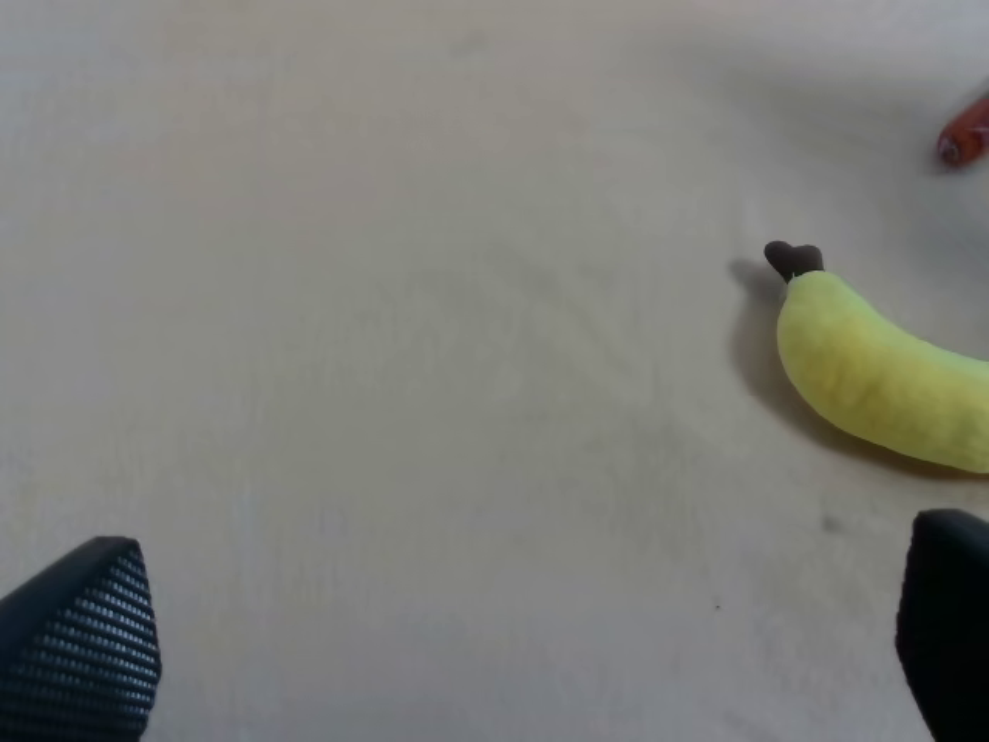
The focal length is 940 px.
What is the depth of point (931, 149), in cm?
53.7
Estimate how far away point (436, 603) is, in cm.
37.1
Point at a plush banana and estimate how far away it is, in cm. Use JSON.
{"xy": [907, 394], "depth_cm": 38.8}
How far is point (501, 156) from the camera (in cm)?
51.8
